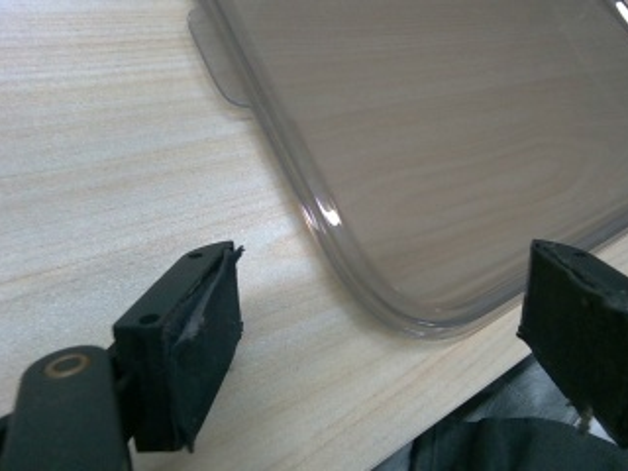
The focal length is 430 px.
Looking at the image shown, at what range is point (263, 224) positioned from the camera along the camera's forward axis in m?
0.138

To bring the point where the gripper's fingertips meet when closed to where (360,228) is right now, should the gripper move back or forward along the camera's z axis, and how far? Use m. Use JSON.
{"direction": "forward", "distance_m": 0.037}

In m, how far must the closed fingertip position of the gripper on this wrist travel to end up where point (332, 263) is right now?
0.031

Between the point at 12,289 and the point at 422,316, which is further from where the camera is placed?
the point at 422,316

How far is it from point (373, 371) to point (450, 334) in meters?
0.033

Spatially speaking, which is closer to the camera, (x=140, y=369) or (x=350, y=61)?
(x=140, y=369)

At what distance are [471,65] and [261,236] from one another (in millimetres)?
156

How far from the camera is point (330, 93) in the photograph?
172 millimetres

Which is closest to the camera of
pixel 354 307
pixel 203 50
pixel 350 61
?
pixel 354 307

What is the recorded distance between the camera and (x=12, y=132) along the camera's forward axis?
4.87 inches

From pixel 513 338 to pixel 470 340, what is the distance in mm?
21

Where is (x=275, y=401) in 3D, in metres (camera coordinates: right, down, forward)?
(-0.010, 0.045, 0.117)

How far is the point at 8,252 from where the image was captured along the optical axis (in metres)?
0.111

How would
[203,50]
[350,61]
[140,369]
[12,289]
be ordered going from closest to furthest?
[140,369] < [12,289] < [203,50] < [350,61]

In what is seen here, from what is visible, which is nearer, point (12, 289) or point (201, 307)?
point (201, 307)

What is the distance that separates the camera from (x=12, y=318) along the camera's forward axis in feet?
0.347

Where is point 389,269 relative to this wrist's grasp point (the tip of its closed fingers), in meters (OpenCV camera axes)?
(0.007, 0.004, 0.035)

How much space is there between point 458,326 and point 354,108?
0.094 meters

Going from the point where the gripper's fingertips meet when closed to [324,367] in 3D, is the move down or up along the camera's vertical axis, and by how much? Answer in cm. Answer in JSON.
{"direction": "down", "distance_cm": 3.1}

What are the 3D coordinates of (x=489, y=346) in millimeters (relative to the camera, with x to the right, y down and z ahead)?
(63, 40, 148)

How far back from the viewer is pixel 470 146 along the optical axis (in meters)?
0.189

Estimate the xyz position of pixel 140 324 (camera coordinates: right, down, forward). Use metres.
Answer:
(-0.025, 0.013, 0.065)

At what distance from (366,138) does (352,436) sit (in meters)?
0.108

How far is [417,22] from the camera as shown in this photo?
0.214m

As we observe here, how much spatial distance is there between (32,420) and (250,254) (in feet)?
0.268

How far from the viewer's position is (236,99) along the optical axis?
0.154 m

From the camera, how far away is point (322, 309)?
0.133 m
